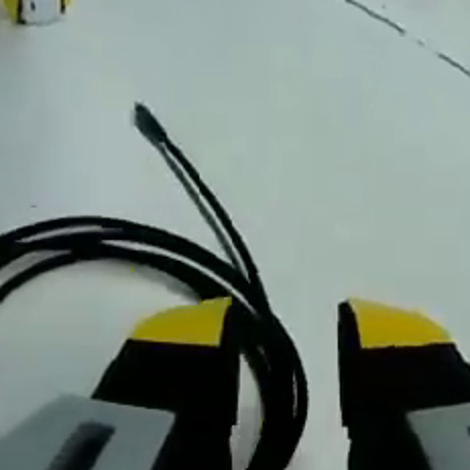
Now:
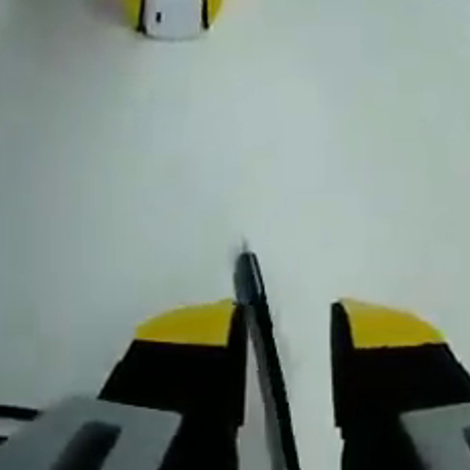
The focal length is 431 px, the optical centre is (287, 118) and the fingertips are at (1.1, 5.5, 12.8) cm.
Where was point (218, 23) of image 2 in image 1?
[71, 8]
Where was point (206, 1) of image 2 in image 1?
out of view
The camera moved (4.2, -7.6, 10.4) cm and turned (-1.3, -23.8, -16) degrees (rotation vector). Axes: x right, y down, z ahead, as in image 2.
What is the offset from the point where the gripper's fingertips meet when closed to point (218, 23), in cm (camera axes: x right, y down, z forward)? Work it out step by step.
Match in image 1: (71, 8)
Lens distortion: too large to triangulate
Depth: about 30.2 cm
Right of the camera: about -5.0 cm
Down from the camera: about -6.9 cm
Offset = (right, down, depth) - fingertips = (-5.0, -6.9, 30.2) - (1.1, 5.5, 12.8) = (-6.1, -12.4, 17.4) cm
Between the fingers? no
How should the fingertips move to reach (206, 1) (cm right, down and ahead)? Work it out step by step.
Match in image 1: out of view, so can't triangulate
Depth: about 27.9 cm
Right of the camera: about -5.5 cm
Down from the camera: about -7.9 cm
Offset = (right, down, depth) - fingertips = (-5.5, -7.9, 27.9) - (1.1, 5.5, 12.8) = (-6.6, -13.4, 15.1) cm
Between the fingers? no
